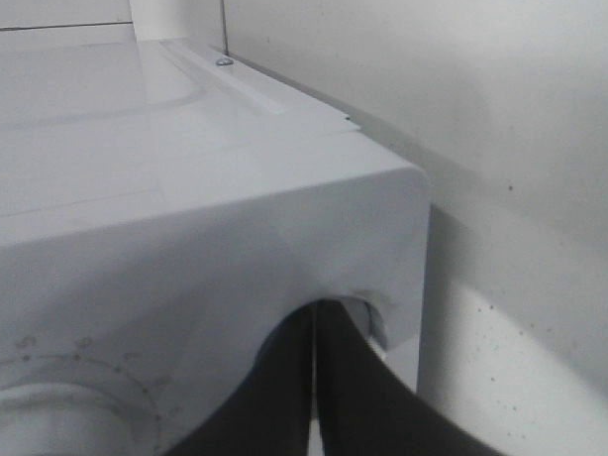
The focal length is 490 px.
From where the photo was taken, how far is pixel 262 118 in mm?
152

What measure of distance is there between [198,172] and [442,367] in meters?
0.089

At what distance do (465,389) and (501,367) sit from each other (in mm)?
17

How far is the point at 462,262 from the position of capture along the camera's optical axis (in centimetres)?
13.1

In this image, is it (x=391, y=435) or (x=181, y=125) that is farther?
(x=181, y=125)

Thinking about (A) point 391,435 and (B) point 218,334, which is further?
(B) point 218,334

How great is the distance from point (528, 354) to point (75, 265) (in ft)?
0.317

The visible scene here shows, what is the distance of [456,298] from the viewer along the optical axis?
0.443 ft

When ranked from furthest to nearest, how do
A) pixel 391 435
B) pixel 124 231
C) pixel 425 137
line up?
pixel 425 137
pixel 124 231
pixel 391 435

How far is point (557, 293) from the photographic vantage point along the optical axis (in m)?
0.104

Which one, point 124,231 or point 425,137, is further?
point 425,137

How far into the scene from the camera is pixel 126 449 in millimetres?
94

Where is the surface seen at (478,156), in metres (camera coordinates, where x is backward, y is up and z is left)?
(-0.120, 0.017, -0.042)

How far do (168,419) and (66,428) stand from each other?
0.023 m

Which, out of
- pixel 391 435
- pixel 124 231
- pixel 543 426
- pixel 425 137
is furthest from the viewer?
pixel 425 137

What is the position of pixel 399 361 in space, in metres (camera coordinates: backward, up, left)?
(-0.126, -0.033, -0.024)

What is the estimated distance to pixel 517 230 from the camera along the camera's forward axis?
4.40 inches

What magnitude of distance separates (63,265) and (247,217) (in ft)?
0.109

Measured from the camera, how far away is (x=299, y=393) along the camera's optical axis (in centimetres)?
8.0

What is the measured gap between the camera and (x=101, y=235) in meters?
0.087

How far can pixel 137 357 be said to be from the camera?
0.318 feet

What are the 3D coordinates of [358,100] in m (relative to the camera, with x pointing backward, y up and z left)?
(-0.172, 0.045, -0.019)

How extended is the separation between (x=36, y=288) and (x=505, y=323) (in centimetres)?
10.0
